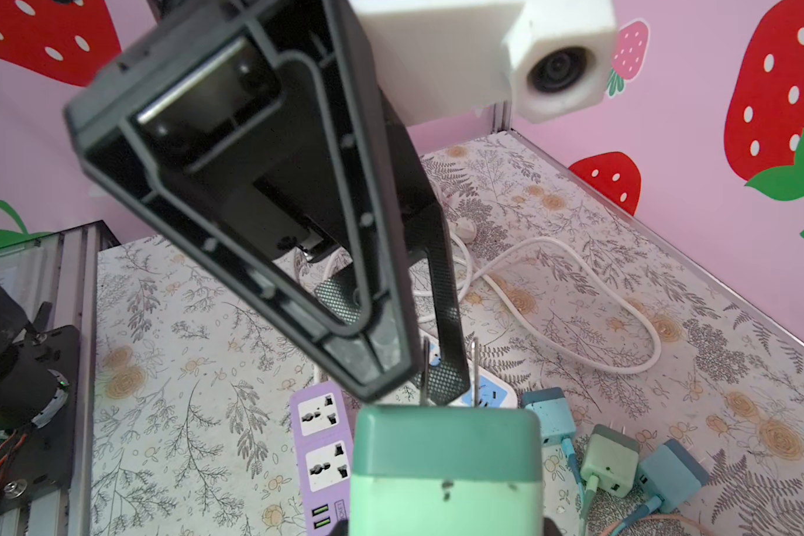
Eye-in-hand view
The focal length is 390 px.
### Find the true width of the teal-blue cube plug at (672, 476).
5.0 centimeters

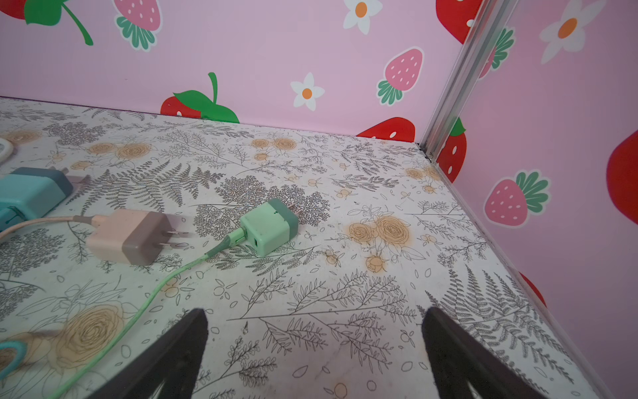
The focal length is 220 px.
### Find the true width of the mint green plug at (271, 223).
5.1 centimeters

